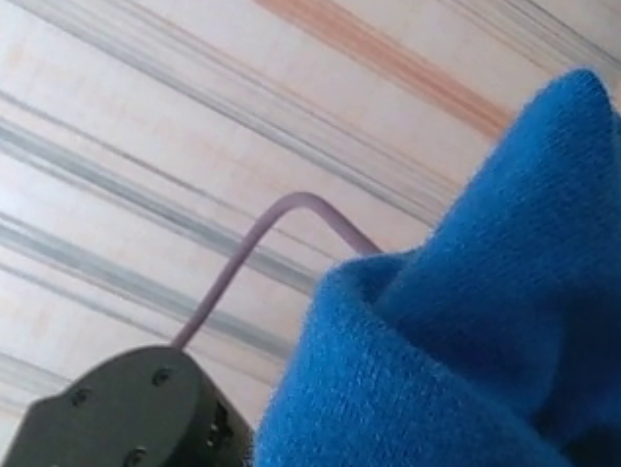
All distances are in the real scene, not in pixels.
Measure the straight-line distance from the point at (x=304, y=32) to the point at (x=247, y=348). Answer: about 30.2 cm
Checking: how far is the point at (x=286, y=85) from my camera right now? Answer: about 72.7 cm
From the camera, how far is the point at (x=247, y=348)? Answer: about 75.6 cm
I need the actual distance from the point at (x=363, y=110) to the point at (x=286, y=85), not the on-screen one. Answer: about 7.6 cm
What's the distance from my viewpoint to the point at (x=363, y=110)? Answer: about 74.1 cm
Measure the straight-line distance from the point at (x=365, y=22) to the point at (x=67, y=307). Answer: about 37.8 cm
